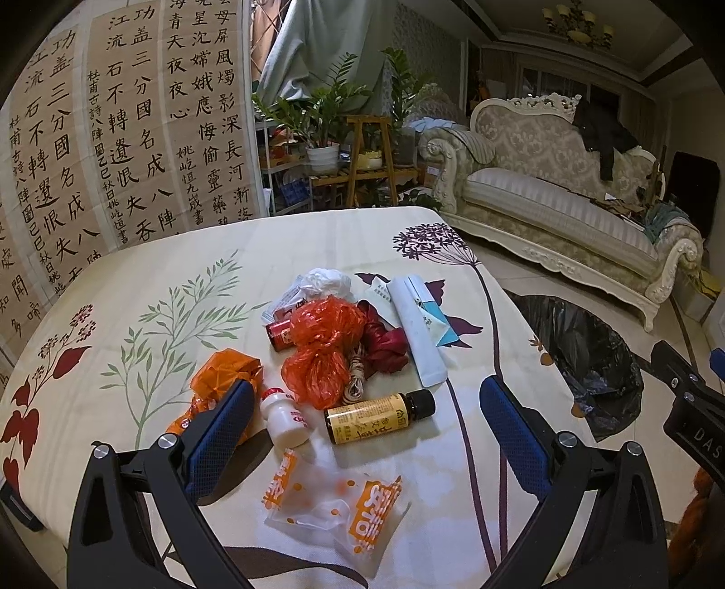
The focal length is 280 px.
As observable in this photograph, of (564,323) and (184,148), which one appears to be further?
(184,148)

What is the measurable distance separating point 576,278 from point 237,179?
1.766 m

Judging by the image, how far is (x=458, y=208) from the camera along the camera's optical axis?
60.79 inches

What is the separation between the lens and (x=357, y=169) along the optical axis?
119.4 cm

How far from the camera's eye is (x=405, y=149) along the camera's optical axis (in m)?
1.221

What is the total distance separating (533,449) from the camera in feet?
0.209

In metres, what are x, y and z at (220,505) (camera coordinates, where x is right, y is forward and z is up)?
(-0.092, 0.125, -0.128)

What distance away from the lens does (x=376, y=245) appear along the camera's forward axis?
367mm

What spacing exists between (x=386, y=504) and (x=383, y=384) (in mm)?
94

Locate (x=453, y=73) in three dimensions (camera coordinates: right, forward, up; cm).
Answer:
(139.8, 310.9, 366.6)

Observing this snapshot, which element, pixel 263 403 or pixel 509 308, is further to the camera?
pixel 509 308

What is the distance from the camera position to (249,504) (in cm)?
12.8

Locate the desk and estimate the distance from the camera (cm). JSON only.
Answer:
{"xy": [136, 280], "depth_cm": 32.2}

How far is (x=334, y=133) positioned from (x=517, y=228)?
1.115 m

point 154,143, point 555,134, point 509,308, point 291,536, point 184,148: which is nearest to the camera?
point 291,536

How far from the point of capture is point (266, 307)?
0.897 feet

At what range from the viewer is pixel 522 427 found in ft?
0.241

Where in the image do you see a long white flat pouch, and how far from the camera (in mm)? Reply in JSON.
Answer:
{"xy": [418, 333], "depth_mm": 211}

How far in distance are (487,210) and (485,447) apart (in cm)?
155.8

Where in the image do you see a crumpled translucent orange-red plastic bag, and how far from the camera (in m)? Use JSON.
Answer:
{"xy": [321, 345], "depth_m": 0.185}

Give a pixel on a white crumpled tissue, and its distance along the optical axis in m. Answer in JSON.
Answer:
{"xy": [326, 282], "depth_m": 0.245}

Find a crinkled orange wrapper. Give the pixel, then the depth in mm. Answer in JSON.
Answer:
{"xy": [223, 375], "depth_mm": 156}

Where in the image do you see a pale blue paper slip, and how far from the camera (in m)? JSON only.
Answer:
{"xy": [441, 329], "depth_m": 0.216}
